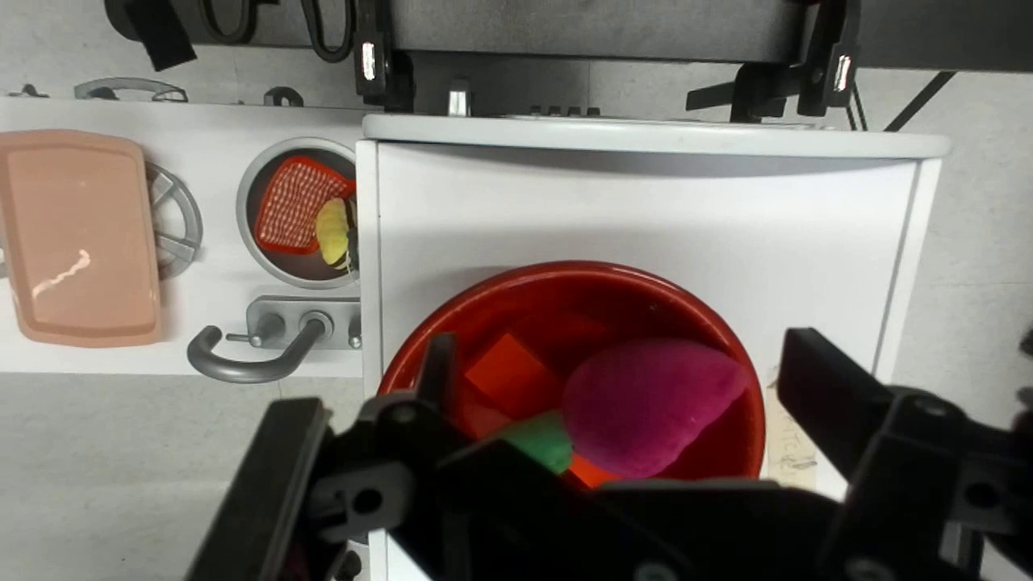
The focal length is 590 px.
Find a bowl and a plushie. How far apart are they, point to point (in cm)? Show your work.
Bowl: pixel (572, 283), depth: about 23.2 cm
Plushie: pixel (646, 407), depth: about 22.3 cm
Offset across the image: about 5.4 cm
Depth offset = 23.2 - 22.3 = 0.9 cm
Distance = sqrt(offset across the image^2 + depth offset^2) = sqrt(5.4^2 + 0.9^2) = 5.5 cm
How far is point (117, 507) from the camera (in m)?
1.264
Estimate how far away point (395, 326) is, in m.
0.274
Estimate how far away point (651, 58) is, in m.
0.367
